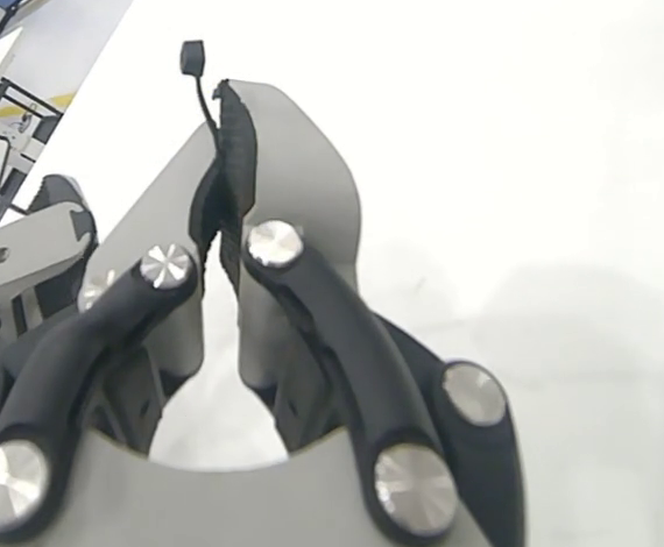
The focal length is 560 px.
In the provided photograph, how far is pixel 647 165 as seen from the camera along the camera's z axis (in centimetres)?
20.3

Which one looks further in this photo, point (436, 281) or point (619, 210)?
point (436, 281)

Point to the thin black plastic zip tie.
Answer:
(196, 54)

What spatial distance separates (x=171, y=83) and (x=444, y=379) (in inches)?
17.76

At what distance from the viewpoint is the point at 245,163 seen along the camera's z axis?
10.6 cm

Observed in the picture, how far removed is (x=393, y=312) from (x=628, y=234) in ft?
0.291

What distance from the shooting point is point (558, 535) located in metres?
0.189

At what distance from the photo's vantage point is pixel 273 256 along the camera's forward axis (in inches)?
3.44

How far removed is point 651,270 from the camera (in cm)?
19.4

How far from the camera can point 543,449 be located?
19.7 cm

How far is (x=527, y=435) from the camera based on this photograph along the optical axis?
7.88 inches

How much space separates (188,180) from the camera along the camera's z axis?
0.104m

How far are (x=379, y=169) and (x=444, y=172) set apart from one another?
0.116ft

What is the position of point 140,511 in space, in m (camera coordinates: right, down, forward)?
(-0.021, 0.025, 0.063)

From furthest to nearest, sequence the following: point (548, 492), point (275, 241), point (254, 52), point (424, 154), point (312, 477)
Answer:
point (254, 52)
point (424, 154)
point (548, 492)
point (275, 241)
point (312, 477)

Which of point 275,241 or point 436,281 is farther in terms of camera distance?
point 436,281

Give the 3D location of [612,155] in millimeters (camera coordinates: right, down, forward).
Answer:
(101, -47, 210)

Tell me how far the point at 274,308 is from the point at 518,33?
22.5 centimetres
